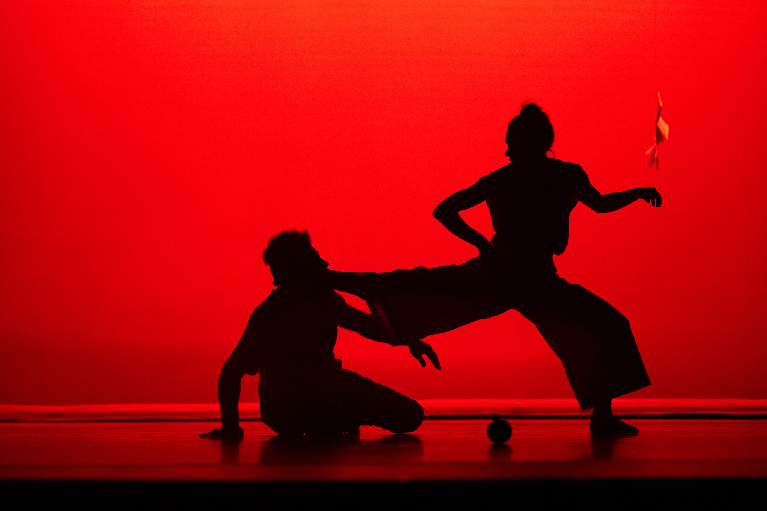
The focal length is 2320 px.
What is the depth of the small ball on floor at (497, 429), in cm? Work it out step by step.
Endpoints: (497, 414), (497, 444)
Actual span ≈ 13.4 cm
Span in the image = 444 − 414 = 30 px
Distance = focal length × actual span / span in the image = 2320 × 13.4 / 30 = 1036.3 cm
